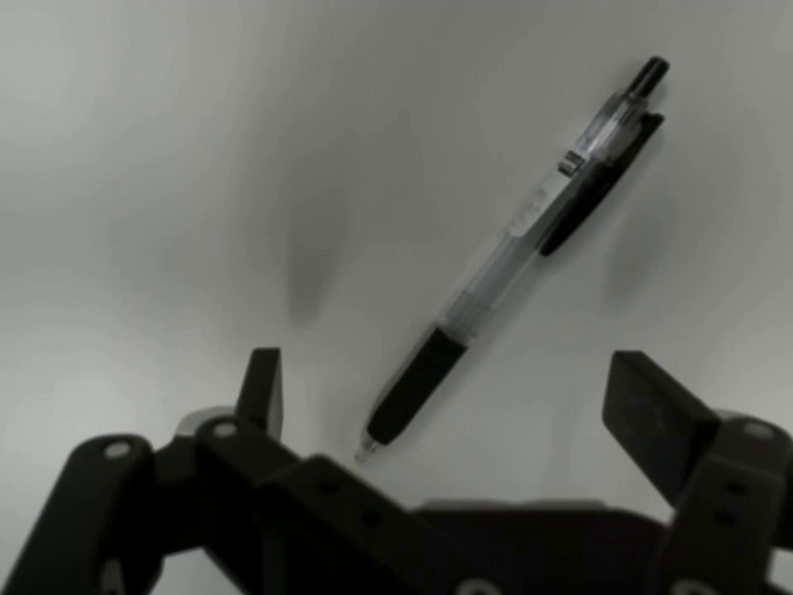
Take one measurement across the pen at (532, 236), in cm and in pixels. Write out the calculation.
Physical span ≈ 12.7 cm
Endpoints: (359, 447), (647, 98)
Span in the image = √((647 − 359)² + (447 − 98)²) = 452 px
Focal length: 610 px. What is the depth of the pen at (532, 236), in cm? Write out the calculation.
Distance = focal length × physical span ÷ span in the image = 610 × 12.7 ÷ 452 = 17.1 cm
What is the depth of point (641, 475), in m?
0.204
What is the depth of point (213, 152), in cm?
15.4
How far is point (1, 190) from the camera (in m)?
0.152
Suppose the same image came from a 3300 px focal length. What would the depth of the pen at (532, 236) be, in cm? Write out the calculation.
Distance = focal length × physical span ÷ span in the image = 3300 × 12.7 ÷ 452 = 92.7 cm
